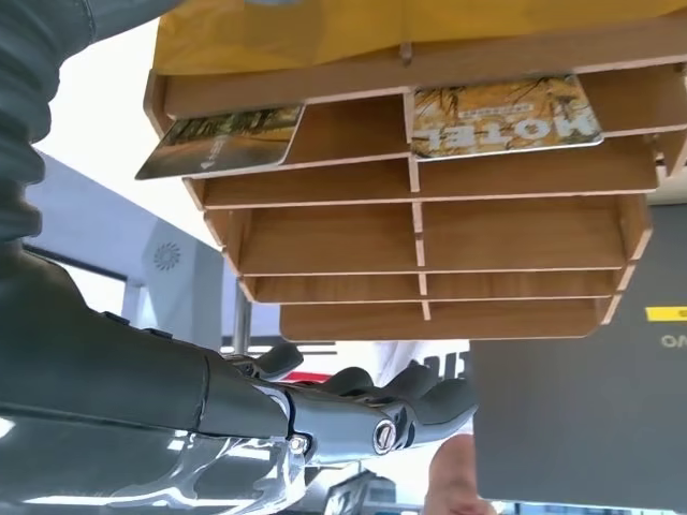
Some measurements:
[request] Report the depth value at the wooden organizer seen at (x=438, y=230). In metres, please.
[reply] 0.223 m
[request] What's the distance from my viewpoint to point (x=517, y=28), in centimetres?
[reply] 14.7 cm
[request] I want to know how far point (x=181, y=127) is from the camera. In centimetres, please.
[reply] 17.1 cm
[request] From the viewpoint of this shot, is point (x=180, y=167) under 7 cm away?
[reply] nope
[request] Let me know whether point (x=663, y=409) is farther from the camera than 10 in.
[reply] yep
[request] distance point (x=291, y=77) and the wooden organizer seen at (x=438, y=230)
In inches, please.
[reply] 4.0 in
